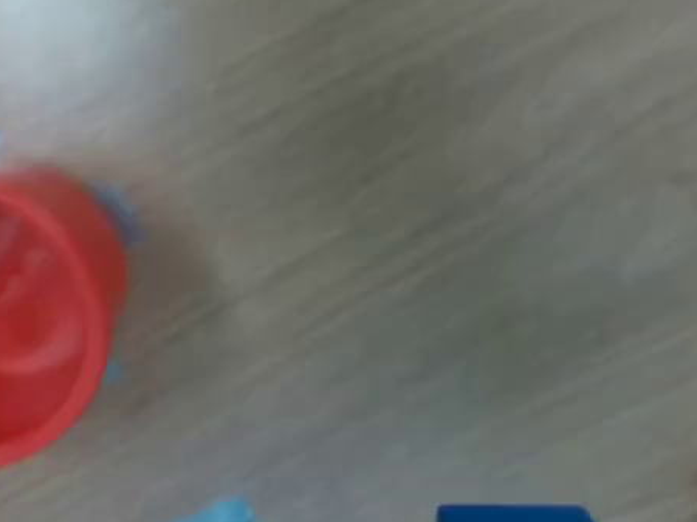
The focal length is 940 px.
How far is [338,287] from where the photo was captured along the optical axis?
349 millimetres

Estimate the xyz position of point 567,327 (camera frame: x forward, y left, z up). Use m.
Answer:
(0.356, -0.082, -0.025)

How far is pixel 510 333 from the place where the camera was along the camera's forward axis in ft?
1.167

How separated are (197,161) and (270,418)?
0.102 m

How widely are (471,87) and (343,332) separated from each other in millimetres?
101

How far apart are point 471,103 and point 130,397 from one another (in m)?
0.167

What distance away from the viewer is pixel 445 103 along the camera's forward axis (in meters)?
0.334

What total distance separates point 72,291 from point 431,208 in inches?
5.24

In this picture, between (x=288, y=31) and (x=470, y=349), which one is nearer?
(x=288, y=31)

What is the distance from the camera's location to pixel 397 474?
369 mm

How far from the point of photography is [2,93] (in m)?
0.328

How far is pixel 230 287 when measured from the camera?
0.348 meters

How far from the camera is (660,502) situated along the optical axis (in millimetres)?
375

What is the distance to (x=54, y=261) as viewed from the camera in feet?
1.103

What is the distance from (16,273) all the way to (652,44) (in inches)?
9.33

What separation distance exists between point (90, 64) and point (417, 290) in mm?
141

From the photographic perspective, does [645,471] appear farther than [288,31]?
Yes

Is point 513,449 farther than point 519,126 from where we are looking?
Yes

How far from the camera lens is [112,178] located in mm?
336

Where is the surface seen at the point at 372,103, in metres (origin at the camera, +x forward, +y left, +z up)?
(0.333, -0.008, 0.056)

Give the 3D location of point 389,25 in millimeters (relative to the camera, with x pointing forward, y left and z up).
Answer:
(327, -14, 81)
